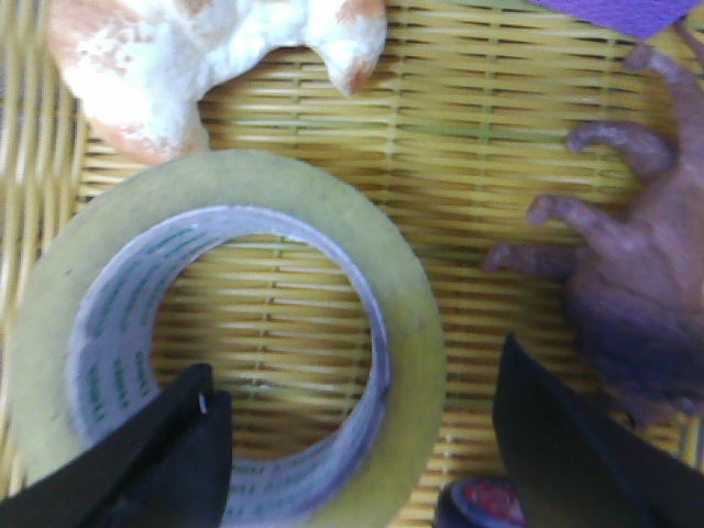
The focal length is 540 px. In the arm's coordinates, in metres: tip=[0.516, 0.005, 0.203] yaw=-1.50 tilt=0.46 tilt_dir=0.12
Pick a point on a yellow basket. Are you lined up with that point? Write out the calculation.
Yellow basket: pixel (451, 138)
Where the gripper would land: (364, 384)
Gap right in the image ≈ 0.032 m
Gap up in the image ≈ 0.077 m
Image right, in the arm's axes = (cos(yaw), sin(yaw)) = (cos(-1.50), sin(-1.50)) = (0.071, -0.997)
Image up, in the arm's axes = (-sin(yaw), cos(yaw)) = (0.997, 0.071)
Move = gap right · image right + gap up · image up = 0.032 · (0.071, -0.997) + 0.077 · (0.997, 0.071) = (0.079, -0.026) m
New position = tip + move = (0.516, 0.005) + (0.079, -0.026) = (0.595, -0.021) m
Distance to move = √(0.079² + (-0.026)²) = 0.083 m
Lined up (within 0.02 m)? 0.083 ≥ 0.02, so no
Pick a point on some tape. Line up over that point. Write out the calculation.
Tape: pixel (79, 369)
Where the gripper would land: (364, 384)
Gap right in the image ≈ -0.073 m
Gap up in the image ≈ 0.006 m
Image right, in the arm's axes = (cos(yaw), sin(yaw)) = (cos(-1.50), sin(-1.50)) = (0.071, -0.997)
Image up, in the arm's axes = (-sin(yaw), cos(yaw)) = (0.997, 0.071)
Move = gap right · image right + gap up · image up = -0.073 · (0.071, -0.997) + 0.006 · (0.997, 0.071) = (0.001, 0.073) m
New position = tip + move = (0.516, 0.005) + (0.001, 0.073) = (0.517, 0.078) m
Distance to move = √(0.001² + 0.073²) = 0.073 m
Lined up before the move (within 0.02 m)? 0.073 ≥ 0.02, so no
